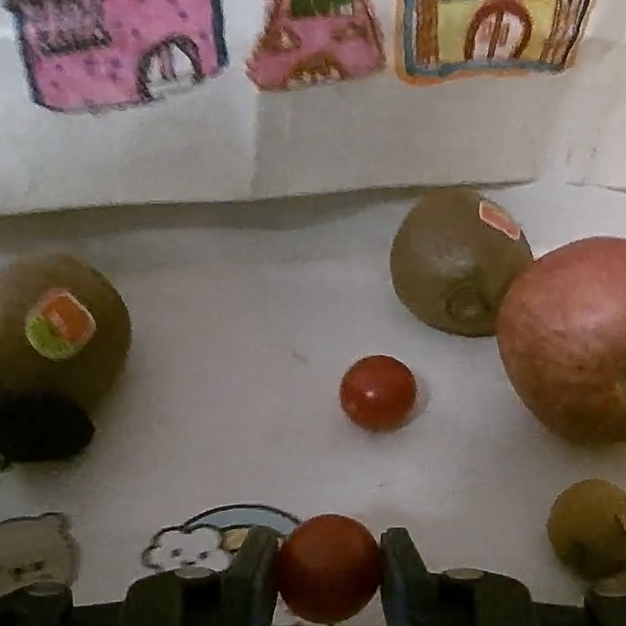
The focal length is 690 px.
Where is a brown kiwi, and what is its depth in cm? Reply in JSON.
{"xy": [460, 253], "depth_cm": 24.2}
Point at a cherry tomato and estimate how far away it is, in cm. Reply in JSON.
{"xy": [378, 389], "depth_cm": 22.0}
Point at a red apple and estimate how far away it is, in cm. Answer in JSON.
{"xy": [602, 327], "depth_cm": 19.3}
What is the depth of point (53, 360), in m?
0.20
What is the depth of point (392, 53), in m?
0.23
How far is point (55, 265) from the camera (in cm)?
20.8
